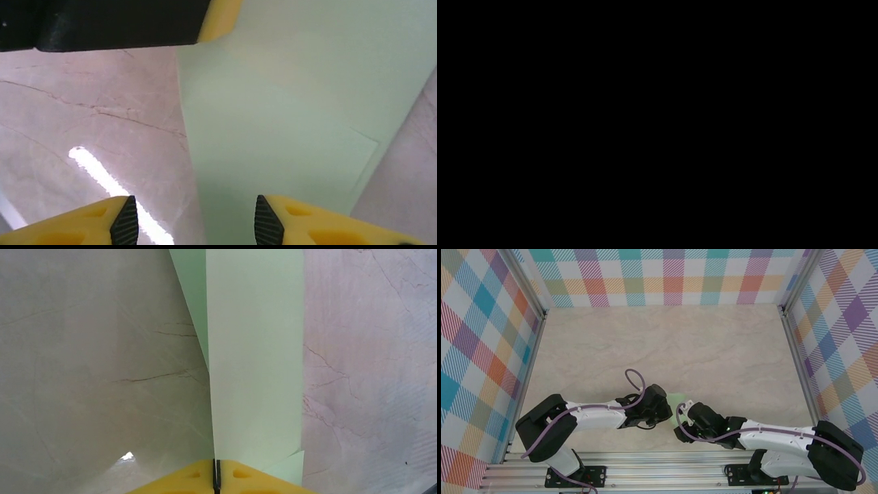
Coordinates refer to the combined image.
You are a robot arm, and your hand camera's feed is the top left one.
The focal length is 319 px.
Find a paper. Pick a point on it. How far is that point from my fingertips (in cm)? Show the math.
Where the fingertips would meet: pixel (196, 211), depth ~ 9.3 cm
Paper: pixel (316, 51), depth ~ 13.3 cm
Ahead = object depth - fingertip depth = 13.3 - 9.3 = 4.0 cm
Right of the fingertips ~ 5.1 cm
Down from the fingertips ~ -5.2 cm
Straight-line distance = sqrt(ahead**2 + right**2 + down**2) = sqrt(4.0**2 + 5.1**2 + (-5.2)**2) = 8.3 cm
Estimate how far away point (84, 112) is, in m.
0.156
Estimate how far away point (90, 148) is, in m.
0.151
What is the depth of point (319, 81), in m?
0.132
